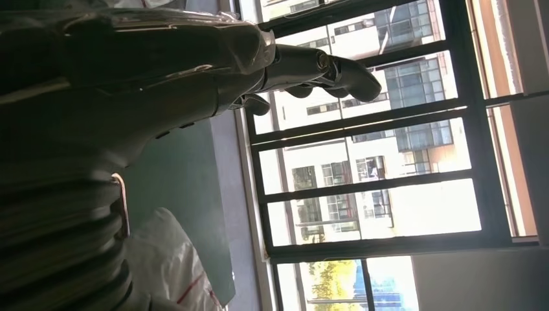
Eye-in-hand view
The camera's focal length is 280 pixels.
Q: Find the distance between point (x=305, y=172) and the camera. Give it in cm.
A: 311.6cm.
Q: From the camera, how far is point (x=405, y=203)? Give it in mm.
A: Point (x=405, y=203) sits about 2708mm away.
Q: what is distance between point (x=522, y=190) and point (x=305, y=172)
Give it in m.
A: Roughly 1.906m in a straight line.
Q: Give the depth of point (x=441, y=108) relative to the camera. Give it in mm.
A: 2576mm from the camera.
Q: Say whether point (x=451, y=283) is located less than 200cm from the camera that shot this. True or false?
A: false
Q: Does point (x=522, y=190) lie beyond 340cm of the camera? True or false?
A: false
